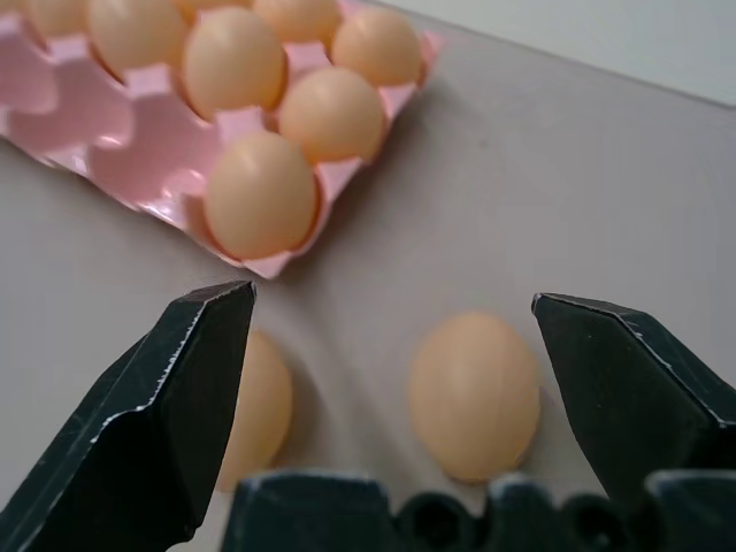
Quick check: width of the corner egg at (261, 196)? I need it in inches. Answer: 1.6 in.
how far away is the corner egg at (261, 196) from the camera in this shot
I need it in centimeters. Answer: 15.2 cm.
